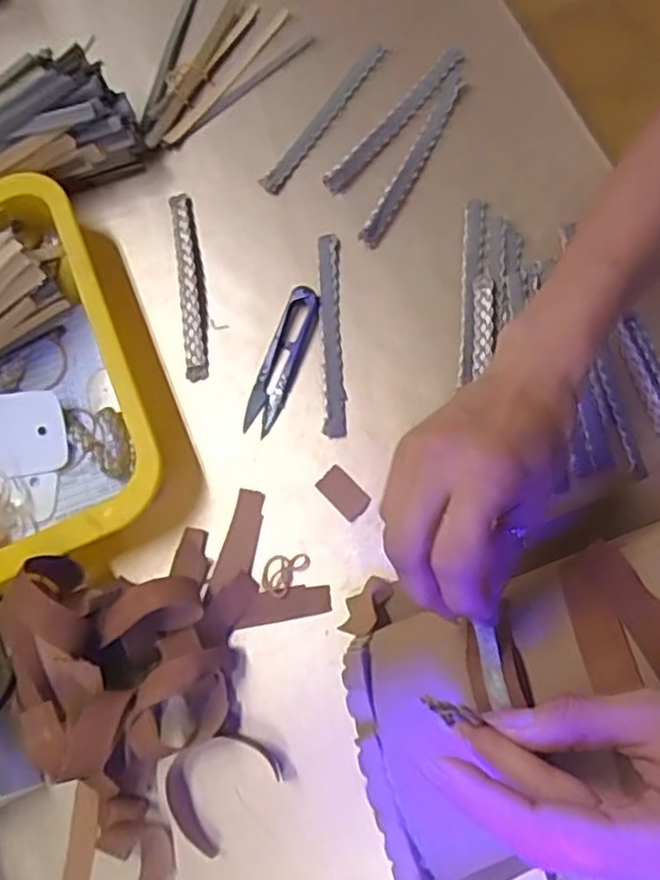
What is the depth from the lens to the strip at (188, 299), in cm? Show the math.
Edge pixels: (181, 193), (200, 381)
True span across the line of sight ≈ 12.9 cm
Span in the image = sqrt((200 - 181)^2 + (381 - 193)^2) = 189 px
Focal length ≈ 680 px
Distance from the camera = focal length * true span / span in the image = 680 * 12.9 / 189 = 46.4 cm
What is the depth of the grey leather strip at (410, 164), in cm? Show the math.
Edge pixels: (462, 75), (366, 247)
True span across the line of sight ≈ 13.7 cm
Span in the image = sqrt((462 - 366)^2 + (247 - 75)^2) = 197 px
Distance from the camera = focal length * true span / span in the image = 680 * 13.7 / 197 = 47.3 cm
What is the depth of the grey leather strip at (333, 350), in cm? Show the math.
Edge pixels: (328, 234), (336, 438)
True span across the line of sight ≈ 13.4 cm
Span in the image = sqrt((336 - 328)^2 + (438 - 234)^2) = 204 px
Distance from the camera = focal length * true span / span in the image = 680 * 13.4 / 204 = 44.7 cm
